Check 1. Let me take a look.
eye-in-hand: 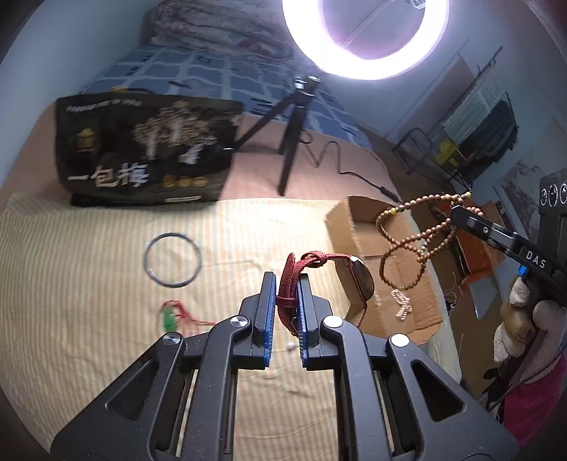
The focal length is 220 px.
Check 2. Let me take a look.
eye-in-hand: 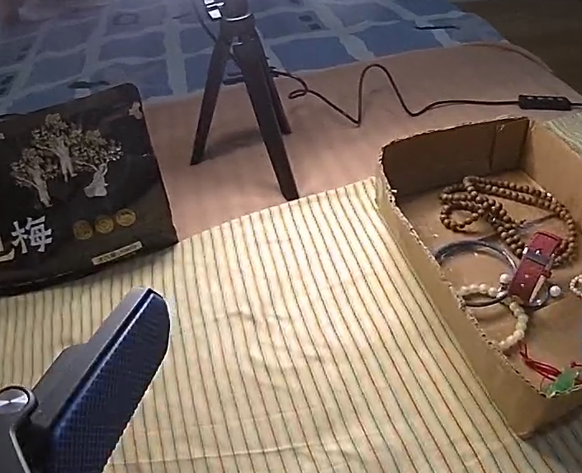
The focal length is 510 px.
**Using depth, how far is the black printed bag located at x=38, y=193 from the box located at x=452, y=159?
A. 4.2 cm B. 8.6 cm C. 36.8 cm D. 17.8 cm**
C

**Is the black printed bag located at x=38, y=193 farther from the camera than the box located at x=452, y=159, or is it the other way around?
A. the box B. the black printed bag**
A

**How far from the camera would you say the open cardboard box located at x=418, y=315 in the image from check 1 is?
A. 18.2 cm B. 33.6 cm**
B

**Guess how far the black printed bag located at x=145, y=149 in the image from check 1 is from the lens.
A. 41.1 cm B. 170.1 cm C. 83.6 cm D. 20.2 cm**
D

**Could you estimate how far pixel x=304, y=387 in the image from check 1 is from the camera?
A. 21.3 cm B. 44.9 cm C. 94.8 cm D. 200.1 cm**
A

